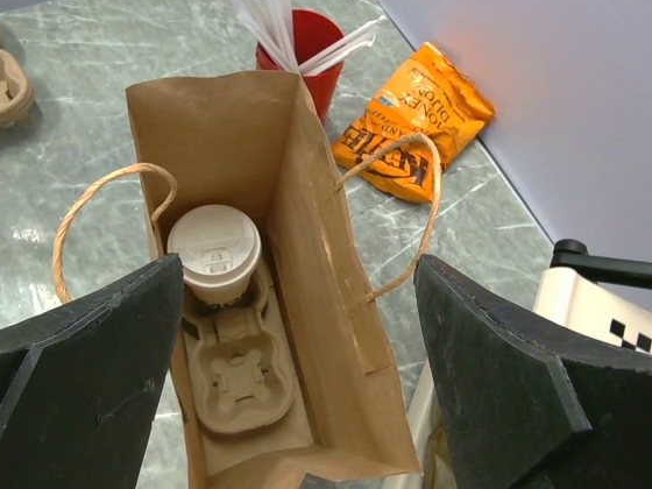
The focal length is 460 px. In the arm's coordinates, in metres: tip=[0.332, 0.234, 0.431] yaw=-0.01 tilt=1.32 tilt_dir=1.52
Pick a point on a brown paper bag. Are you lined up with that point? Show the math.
Brown paper bag: at (239, 139)
Spot straight below the gripper: (256, 376)
Gap right in the image ≈ -0.032 m
Gap up in the image ≈ 0.164 m
Image right, in the arm's axes = (cos(yaw), sin(yaw)) = (cos(-0.01), sin(-0.01)) = (1.000, -0.010)
Image up, in the arm's axes = (-sin(yaw), cos(yaw)) = (0.010, 1.000)
Move = gap right · image right + gap up · image up = -0.032 · (1.000, -0.010) + 0.164 · (0.010, 1.000) = (-0.030, 0.164) m
Target = tip + move = (0.332, 0.234) + (-0.030, 0.164) = (0.302, 0.398) m
Length of the move = √((-0.030)² + 0.164²) = 0.167 m
Lined up (within 0.02 m)? 0.167 ≥ 0.02, so no
